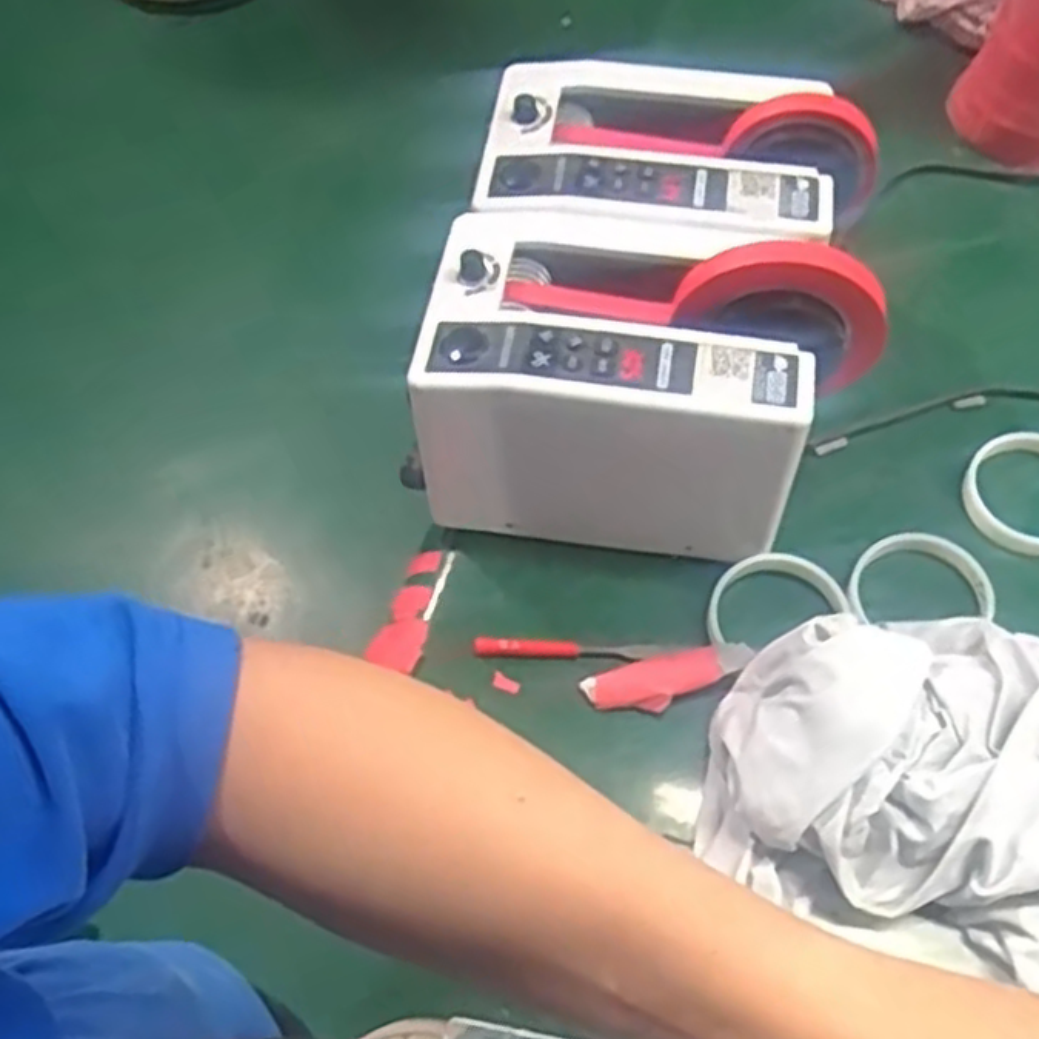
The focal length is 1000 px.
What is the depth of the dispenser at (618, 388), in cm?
58.5
